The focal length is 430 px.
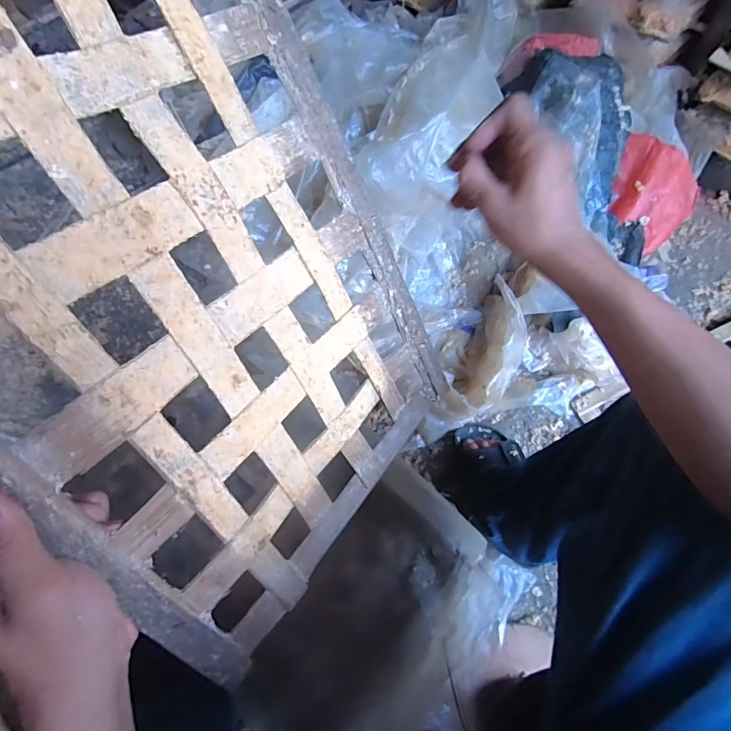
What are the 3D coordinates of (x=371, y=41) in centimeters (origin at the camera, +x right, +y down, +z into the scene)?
(1.2, -63.7, 83.4)

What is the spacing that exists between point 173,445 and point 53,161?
170mm

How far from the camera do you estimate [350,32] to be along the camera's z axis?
84.7 centimetres

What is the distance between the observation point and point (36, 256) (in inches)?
8.71

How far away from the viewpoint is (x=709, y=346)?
0.280 metres

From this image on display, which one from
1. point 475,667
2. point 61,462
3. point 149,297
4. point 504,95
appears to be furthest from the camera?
point 504,95

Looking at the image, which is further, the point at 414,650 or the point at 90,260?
the point at 414,650

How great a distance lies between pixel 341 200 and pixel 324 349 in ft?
0.408

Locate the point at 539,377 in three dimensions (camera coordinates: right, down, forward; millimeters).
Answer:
(332, 22, 818)

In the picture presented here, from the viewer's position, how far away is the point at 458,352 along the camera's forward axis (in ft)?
2.821

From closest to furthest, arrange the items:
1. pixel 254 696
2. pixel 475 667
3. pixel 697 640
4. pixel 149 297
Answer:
pixel 149 297 < pixel 697 640 < pixel 254 696 < pixel 475 667

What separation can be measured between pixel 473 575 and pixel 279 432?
1.441 feet

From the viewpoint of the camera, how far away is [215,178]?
27.9cm

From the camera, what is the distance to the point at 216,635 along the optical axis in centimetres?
29.9

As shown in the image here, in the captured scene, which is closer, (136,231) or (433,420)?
(136,231)

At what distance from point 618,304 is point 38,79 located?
367mm

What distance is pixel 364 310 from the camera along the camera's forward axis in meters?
0.381

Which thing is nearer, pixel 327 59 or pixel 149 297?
pixel 149 297

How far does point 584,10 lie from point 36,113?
1007 mm

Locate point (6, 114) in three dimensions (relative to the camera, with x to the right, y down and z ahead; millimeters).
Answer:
(-177, -124, 211)

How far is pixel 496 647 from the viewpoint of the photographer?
667 mm

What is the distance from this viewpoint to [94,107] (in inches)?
9.37

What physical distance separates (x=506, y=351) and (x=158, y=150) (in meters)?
0.642
